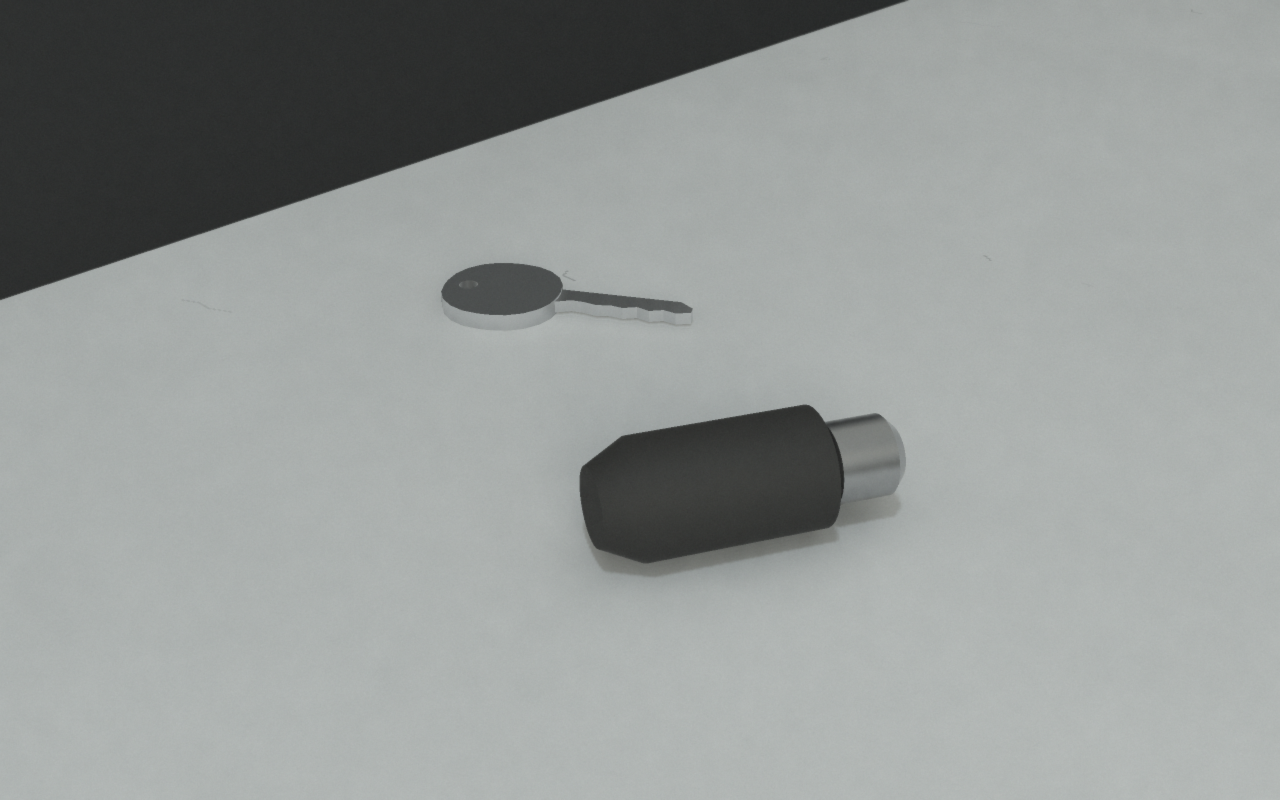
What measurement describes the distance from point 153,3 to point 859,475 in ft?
1.395

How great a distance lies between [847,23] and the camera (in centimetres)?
50.3

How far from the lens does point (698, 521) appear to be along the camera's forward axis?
0.760 feet

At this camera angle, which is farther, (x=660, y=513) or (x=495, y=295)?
(x=495, y=295)

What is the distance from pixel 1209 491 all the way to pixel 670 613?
9.8 centimetres

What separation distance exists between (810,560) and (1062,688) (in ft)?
0.147

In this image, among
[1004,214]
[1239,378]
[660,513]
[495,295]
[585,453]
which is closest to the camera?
[660,513]

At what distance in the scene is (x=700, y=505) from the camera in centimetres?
23.1

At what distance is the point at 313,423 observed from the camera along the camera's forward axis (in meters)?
0.279

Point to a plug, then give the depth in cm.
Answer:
(734, 481), 23.2 cm

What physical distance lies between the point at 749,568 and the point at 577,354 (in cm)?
7.8

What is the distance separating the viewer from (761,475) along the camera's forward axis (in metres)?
0.234

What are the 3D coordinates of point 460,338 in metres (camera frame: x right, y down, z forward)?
(-0.036, -0.012, 0.308)

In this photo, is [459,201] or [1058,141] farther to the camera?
[1058,141]

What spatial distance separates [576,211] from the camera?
0.365m

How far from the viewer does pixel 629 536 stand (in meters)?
0.231

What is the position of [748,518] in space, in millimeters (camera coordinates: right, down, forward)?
(17, 18, 234)

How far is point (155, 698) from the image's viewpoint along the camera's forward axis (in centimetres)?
21.4
